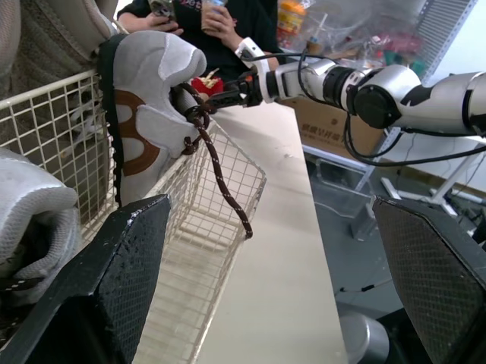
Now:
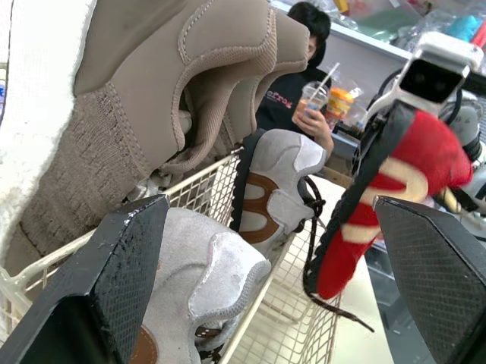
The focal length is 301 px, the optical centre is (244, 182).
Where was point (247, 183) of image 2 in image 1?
[116, 104]
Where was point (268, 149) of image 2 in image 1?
[127, 56]
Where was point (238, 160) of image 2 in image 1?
[98, 76]
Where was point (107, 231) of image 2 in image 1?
on the gripper
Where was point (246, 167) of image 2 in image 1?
[109, 83]
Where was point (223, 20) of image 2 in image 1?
out of view
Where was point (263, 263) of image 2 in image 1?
[50, 191]
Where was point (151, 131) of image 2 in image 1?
out of view
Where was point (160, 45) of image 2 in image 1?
out of view
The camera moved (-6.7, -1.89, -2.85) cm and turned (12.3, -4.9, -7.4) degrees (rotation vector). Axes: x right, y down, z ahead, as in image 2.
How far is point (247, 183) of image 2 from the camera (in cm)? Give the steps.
Same point in image 1: (116, 104)
Lens distortion: small
Corrected for the turn = (116, 104) rotated by (-12.3, 4.9, 7.4) degrees = (156, 158)
Shift in x = 156 - 247 = -91 px
Pixels from centre = 156 - 244 = -88 px
Depth = (focal length × move right - pixels from centre × move ahead) / shift = (301 × (-6.7) - (-88) × (-2.85)) / (-91) = (-2016.7 - 250.8) / (-91) = -2267.5 / (-91) = 24.9 cm
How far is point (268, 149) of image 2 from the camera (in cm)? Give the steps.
Same point in image 1: (127, 56)
Lens distortion: small
Corrected for the turn = (127, 56) rotated by (-12.3, 4.9, 7.4) degrees = (174, 118)
Shift in x = 174 - 268 = -94 px
Pixels from centre = 174 - 244 = -70 px
Depth = (focal length × move right - pixels from centre × move ahead) / shift = (301 × (-6.7) - (-70) × (-2.85)) / (-94) = (-2016.7 - 199.5) / (-94) = -2216.2 / (-94) = 23.6 cm
